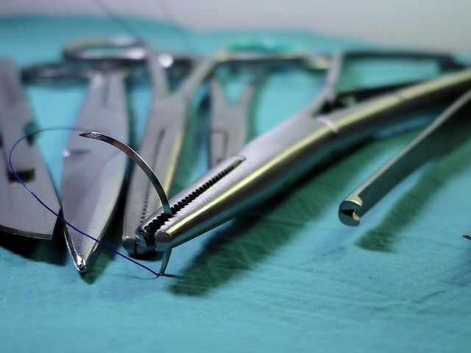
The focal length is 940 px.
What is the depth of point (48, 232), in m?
0.16
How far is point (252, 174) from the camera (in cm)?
16.5
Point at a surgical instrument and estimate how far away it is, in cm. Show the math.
Position in the image: (161, 116)
Opposite edges: (130, 253), (170, 54)
Apparent span = √((170 - 130)² + (253 - 54)²) = 203 px
Physical span ≈ 4.2 cm
Depth = focal length × physical span / apparent span = 940 × 4.2 / 203 = 19.4 cm
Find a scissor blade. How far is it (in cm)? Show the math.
Position in the image: (95, 168)
Opposite edges: (79, 270), (110, 73)
Apparent span = √((110 - 79)² + (270 - 73)²) = 199 px
Physical span ≈ 3.7 cm
Depth = focal length × physical span / apparent span = 940 × 3.7 / 199 = 17.5 cm
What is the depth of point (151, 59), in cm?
22.5
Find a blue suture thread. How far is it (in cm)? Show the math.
Position in the image: (57, 214)
Opposite edges: (18, 140), (157, 276)
Apparent span = √((157 - 18)² + (276 - 140)²) = 194 px
Physical span ≈ 3.6 cm
Depth = focal length × physical span / apparent span = 940 × 3.6 / 194 = 17.4 cm
